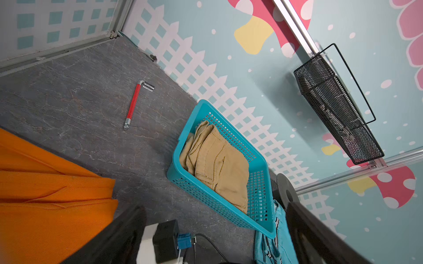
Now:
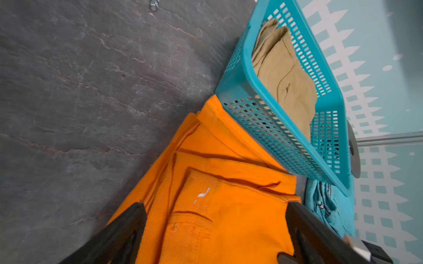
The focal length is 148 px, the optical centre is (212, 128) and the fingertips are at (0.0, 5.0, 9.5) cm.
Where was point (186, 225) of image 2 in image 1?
out of view
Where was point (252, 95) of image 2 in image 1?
[181, 177]
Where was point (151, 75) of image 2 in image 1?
[120, 170]
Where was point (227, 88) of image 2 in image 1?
[171, 171]
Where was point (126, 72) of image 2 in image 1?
[103, 172]
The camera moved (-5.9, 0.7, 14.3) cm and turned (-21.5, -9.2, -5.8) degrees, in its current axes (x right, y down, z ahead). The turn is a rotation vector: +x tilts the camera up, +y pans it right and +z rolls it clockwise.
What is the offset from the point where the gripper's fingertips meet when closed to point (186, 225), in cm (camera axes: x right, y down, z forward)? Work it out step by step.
Match in image 1: out of view, so can't triangulate
Estimated depth ~ 17.1 cm
Right of the camera ~ -3.1 cm
Down from the camera ~ 10.5 cm
From the fingertips = (right, down, depth) - fingertips = (-3.1, 10.5, 17.1) - (0.0, 5.0, 9.5) = (-3.1, 5.5, 7.6) cm
Would the fingertips close on that exact spot? no
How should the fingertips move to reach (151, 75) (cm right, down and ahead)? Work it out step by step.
Match in image 1: (120, 170)
Lens distortion: small, but non-square pixels can throw off triangulation
Estimated depth ~ 19.6 cm
Right of the camera ~ -8.0 cm
Down from the camera ~ -6.7 cm
From the fingertips = (right, down, depth) - fingertips = (-8.0, -6.7, 19.6) - (0.0, 5.0, 9.5) = (-8.0, -11.7, 10.1) cm
Would the fingertips close on that exact spot? no
